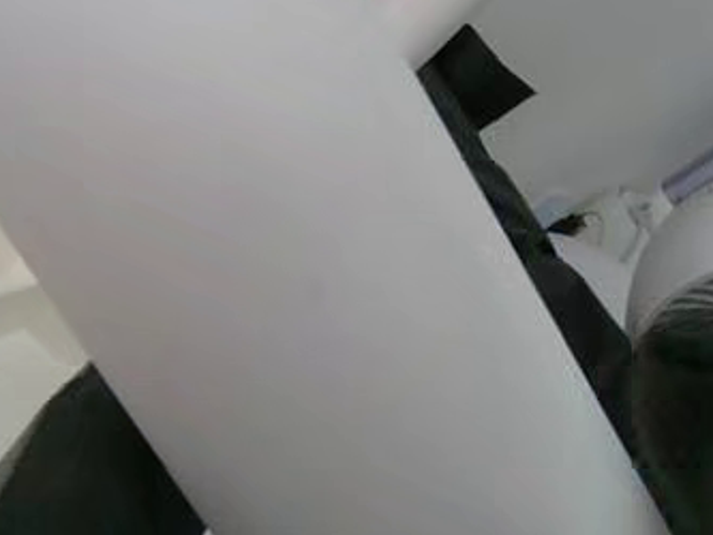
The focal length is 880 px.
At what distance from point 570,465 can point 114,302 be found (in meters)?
0.036

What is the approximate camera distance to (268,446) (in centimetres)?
6.4

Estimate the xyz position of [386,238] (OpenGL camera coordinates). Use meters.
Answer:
(0.002, 0.002, -0.062)

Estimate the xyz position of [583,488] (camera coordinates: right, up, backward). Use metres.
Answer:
(0.017, -0.017, -0.066)

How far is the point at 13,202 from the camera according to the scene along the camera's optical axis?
2.53 inches

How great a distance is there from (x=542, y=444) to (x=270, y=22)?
3.7cm

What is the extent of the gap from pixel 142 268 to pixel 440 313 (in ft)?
0.071

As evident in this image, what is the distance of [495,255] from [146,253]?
2.7cm

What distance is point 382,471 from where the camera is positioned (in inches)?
2.44

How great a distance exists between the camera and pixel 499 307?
66mm

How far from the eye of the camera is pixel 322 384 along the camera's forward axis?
0.061 meters

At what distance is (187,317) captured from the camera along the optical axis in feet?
0.206

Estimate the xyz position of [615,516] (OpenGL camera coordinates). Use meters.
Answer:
(0.020, -0.020, -0.067)

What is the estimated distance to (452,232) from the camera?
6.5 cm

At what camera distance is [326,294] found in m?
0.061

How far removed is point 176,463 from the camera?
69 mm

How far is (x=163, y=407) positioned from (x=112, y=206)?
16 millimetres

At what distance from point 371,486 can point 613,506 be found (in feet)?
0.066
